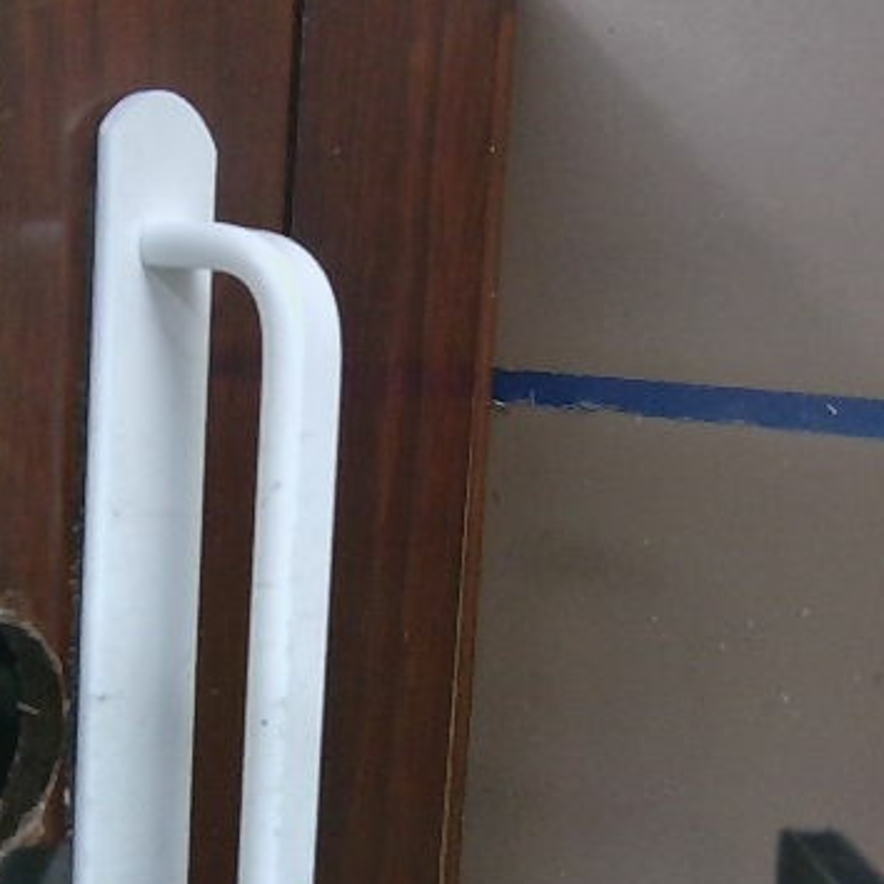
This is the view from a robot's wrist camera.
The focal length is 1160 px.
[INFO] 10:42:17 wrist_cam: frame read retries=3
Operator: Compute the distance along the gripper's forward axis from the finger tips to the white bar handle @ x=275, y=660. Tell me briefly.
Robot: Looks like 0.8 inches.
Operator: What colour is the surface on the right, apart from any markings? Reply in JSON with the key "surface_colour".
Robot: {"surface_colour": "greyish brown"}
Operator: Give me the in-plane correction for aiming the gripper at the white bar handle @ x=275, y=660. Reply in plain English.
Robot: 0.8 inches to the left and 0.9 inches up in the end effector's frame.
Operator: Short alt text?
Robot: White pull handle on dark brown wood
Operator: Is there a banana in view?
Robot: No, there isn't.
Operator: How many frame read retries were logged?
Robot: 3 retries
